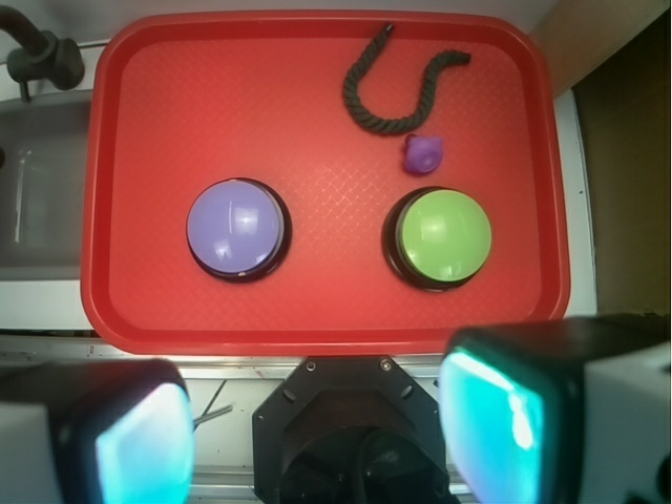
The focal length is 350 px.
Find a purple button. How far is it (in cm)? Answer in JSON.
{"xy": [236, 227], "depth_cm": 26.8}
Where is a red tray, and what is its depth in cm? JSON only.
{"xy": [314, 95], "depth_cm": 30.7}
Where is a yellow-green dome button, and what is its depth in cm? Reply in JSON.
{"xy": [443, 236], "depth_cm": 26.5}
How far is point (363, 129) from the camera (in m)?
0.305
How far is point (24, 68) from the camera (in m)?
0.271
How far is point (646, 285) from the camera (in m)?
0.258
